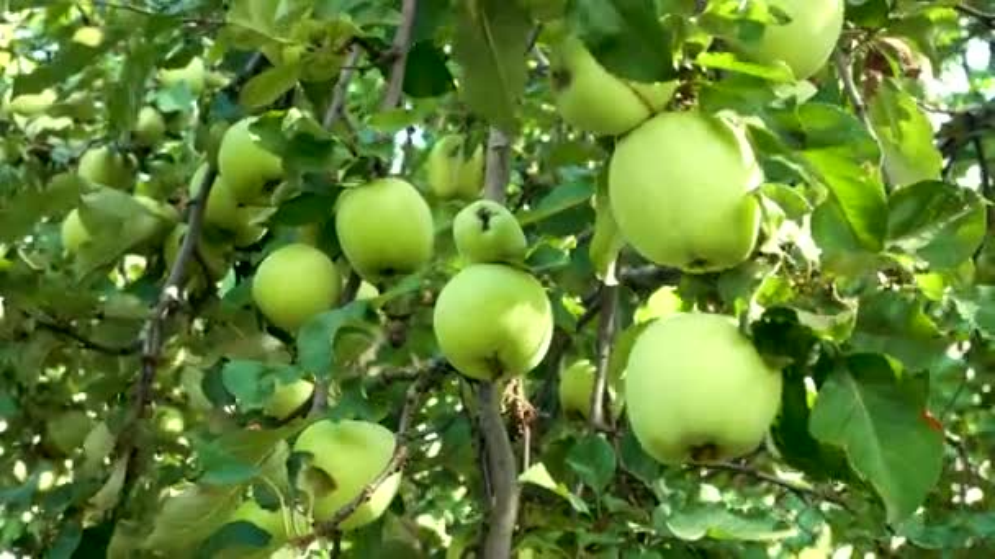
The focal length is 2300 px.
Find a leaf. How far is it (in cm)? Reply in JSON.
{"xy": [881, 430], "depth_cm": 98.7}
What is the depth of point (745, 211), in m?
0.984
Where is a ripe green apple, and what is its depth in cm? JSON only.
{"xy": [686, 192], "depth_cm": 98.0}
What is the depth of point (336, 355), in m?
1.181
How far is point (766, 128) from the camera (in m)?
1.003
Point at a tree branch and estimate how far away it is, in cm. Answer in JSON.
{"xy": [604, 355], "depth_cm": 143.6}
